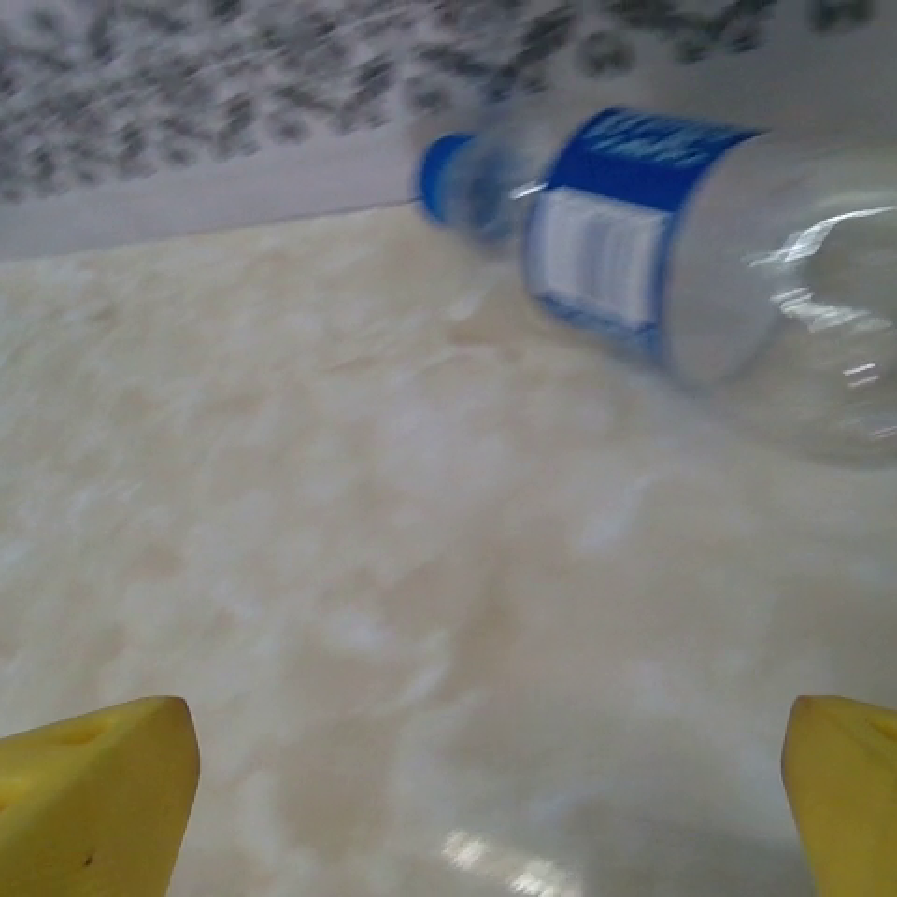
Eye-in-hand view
Are you pointing at the bottle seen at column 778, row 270 closely enough that the miss is under 31 mm?
No

gripper pushed 160 mm where it points... still short of the bottle?
No

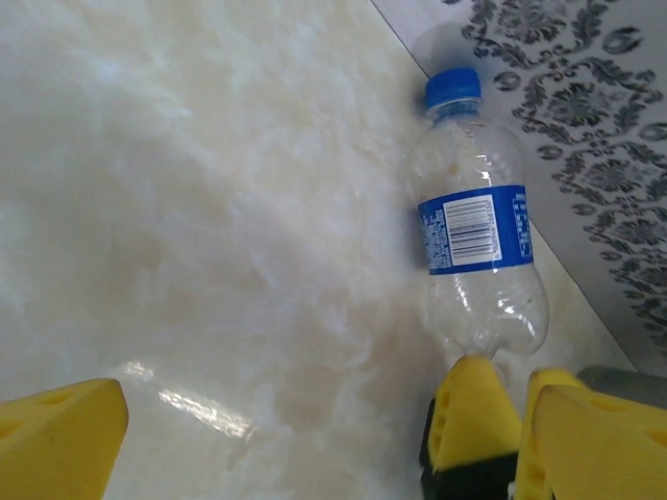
Are you pointing at the bottle seen at column 487, row 299 closely enough that the miss is under 50 mm?
No

gripper pushed 90 mm where it points... still short of the bottle seen at column 487, row 299?
Yes

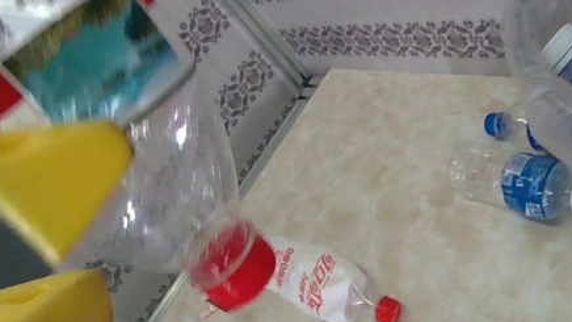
gripper pushed 100 mm where it points... still short of the red cap seen at column 248, row 279?
No

